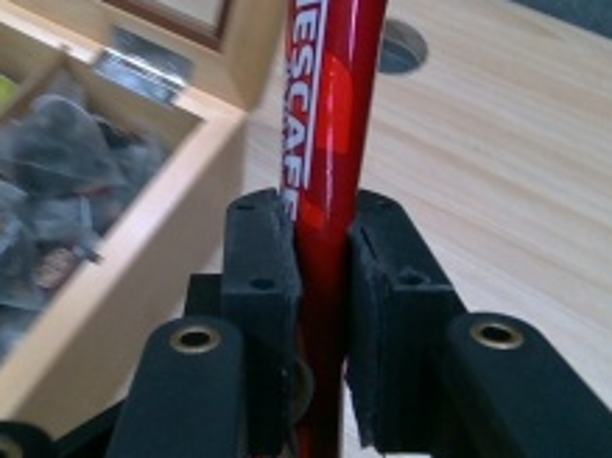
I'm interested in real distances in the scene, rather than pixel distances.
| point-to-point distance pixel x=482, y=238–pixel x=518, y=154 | 6.1 cm |
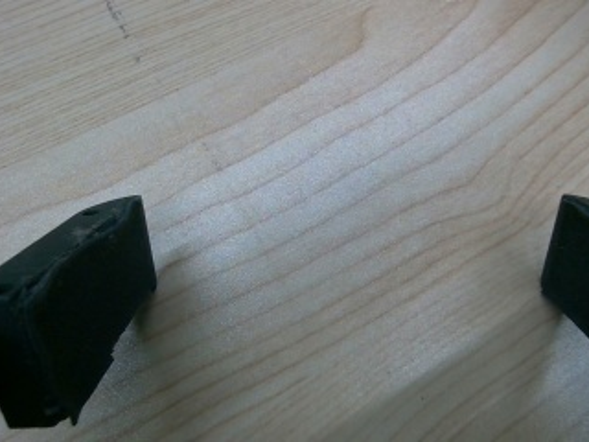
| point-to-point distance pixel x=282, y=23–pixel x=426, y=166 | 6.6 cm |
